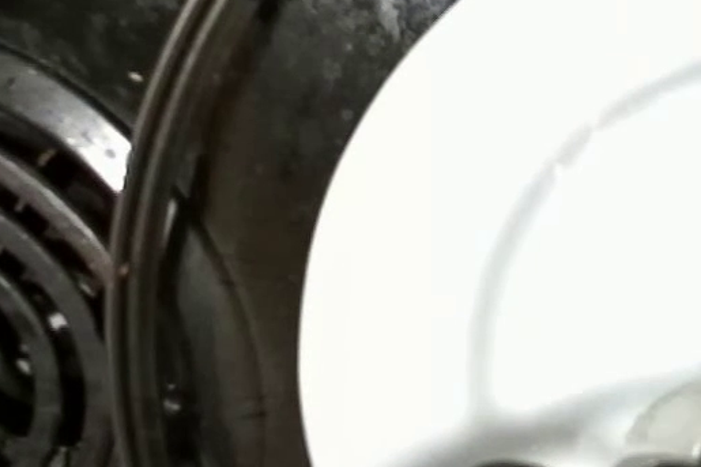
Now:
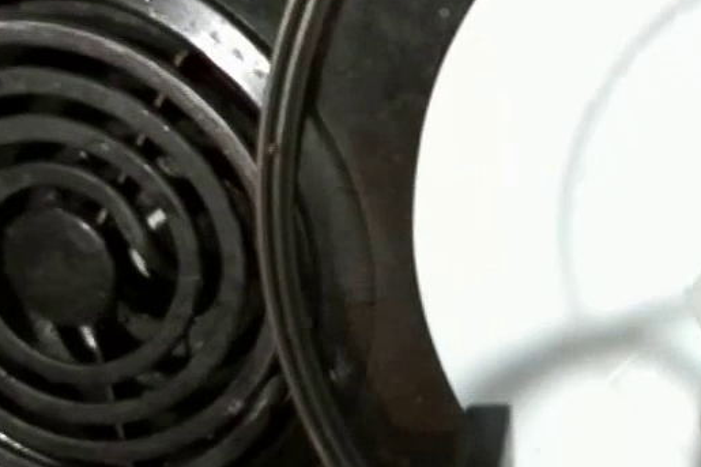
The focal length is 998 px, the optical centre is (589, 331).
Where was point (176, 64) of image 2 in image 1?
[39, 165]
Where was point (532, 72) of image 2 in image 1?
[441, 187]
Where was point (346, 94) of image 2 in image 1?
[235, 203]
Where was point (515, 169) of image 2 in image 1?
[420, 297]
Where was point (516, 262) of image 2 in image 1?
[422, 403]
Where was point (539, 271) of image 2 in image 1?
[449, 415]
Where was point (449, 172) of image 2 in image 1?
[343, 298]
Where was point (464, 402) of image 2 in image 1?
out of view
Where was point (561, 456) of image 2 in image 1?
out of view
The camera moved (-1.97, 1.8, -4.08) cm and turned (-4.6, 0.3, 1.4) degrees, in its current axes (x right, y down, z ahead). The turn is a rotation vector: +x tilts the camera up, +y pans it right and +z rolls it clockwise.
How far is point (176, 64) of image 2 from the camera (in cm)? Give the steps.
In image 1: (39, 165)
Lens distortion: small
Corrected for the turn = (39, 165) rotated by (4.6, -0.3, -1.4) degrees = (18, 95)
Parallax in x = 18 - 176 = -158 px
Pixels from centre = 18 - 589 = -571 px
Depth = (focal length * move right - pixels from centre * move ahead) / parallax = (998 * (-1.97) - (-571) * (-4.08)) / (-158) = (-1966.06 - 2329.68) / (-158) = -4295.74 / (-158) = 27.2 cm
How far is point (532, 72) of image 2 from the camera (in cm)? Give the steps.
In image 1: (441, 187)
Lens distortion: small
Corrected for the turn = (441, 187) rotated by (4.6, -0.3, -1.4) degrees = (429, 108)
Parallax in x = 429 - 532 = -103 px
Pixels from centre = 429 - 589 = -160 px
Depth = (focal length * move right - pixels from centre * move ahead) / parallax = (998 * (-1.97) - (-160) * (-4.08)) / (-103) = (-1966.06 - 652.8) / (-103) = -2618.86 / (-103) = 25.4 cm
